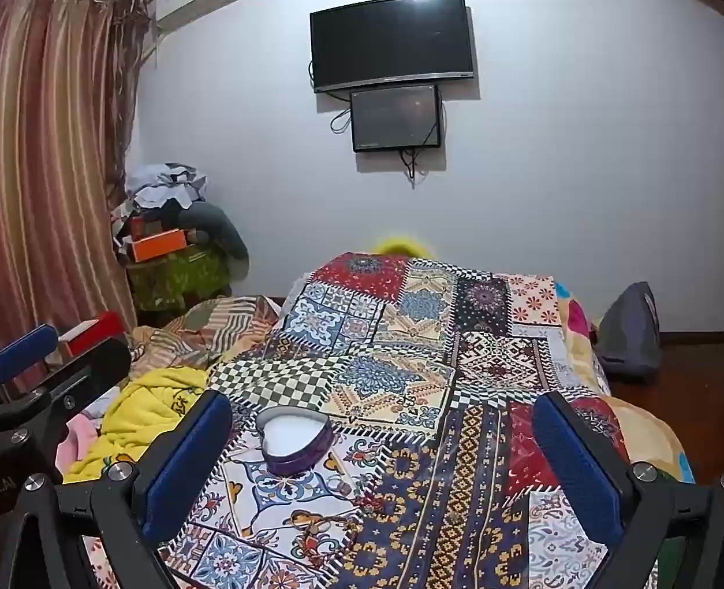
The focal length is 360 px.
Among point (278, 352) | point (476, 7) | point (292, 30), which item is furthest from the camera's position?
point (292, 30)

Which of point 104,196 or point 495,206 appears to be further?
point 104,196

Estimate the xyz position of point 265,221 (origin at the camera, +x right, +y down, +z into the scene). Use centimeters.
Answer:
(-52.2, -39.2, 186.0)

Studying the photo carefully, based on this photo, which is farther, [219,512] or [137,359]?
[137,359]

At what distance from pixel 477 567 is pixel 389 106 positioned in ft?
5.16

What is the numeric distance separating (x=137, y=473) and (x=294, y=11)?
2.02 metres

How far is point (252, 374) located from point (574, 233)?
1.49 metres

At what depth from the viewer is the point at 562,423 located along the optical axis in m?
0.09

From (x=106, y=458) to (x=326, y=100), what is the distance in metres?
1.64

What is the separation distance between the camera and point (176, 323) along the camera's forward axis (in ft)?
4.22

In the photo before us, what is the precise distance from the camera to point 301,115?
1592mm

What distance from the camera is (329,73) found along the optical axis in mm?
1411

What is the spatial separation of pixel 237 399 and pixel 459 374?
38.6 centimetres

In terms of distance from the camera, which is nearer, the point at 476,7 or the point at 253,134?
the point at 476,7

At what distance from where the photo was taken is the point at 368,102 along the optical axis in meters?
1.42

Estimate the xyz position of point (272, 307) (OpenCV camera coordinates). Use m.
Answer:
(-0.320, 0.045, 1.249)

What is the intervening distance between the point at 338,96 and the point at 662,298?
192.7 centimetres

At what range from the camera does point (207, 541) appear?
0.28m

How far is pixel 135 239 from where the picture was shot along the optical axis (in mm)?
1562

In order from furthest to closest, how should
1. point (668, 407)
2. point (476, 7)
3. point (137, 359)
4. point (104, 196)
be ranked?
point (104, 196)
point (476, 7)
point (668, 407)
point (137, 359)

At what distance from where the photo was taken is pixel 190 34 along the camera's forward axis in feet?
5.15

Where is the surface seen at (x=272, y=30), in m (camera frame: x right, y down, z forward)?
(-0.484, -1.377, 1.453)

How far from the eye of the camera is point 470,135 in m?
1.41
